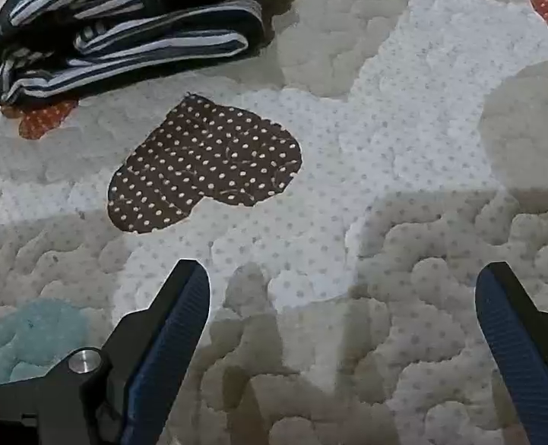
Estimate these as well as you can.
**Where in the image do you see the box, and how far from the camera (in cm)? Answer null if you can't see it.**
null

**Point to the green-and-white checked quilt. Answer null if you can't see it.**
null

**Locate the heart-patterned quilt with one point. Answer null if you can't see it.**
(425, 77)

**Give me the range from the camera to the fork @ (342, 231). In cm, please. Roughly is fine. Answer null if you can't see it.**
null

